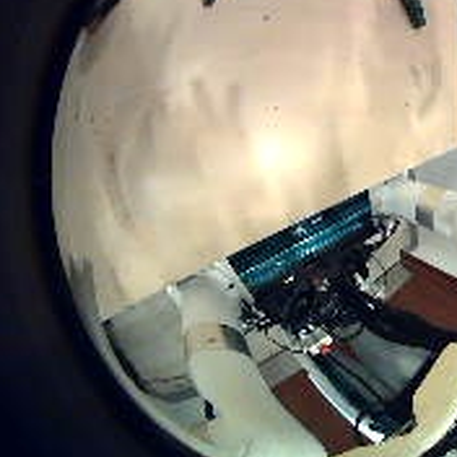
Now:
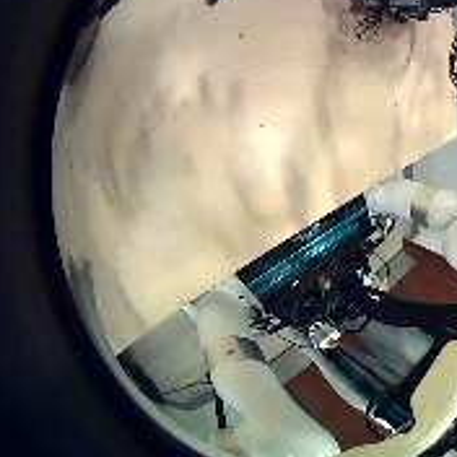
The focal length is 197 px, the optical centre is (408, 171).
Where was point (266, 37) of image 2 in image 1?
[283, 27]
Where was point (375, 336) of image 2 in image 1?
[368, 346]
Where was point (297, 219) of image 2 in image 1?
[297, 210]
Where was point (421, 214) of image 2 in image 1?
[427, 215]
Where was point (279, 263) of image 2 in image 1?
[273, 255]
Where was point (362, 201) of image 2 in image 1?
[365, 199]
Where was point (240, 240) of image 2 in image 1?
[235, 226]
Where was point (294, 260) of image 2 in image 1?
[290, 255]
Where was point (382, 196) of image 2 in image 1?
[387, 194]
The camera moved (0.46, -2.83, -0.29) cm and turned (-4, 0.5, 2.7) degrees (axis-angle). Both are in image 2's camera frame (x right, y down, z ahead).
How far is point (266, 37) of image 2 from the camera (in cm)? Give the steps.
Match in image 1: (283, 27)
Lens distortion: too large to triangulate
Depth by eye ≈ 19.5 cm
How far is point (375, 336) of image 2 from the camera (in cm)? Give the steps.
Match in image 1: (368, 346)
Lens distortion: too large to triangulate
Depth by eye ≈ 60.1 cm
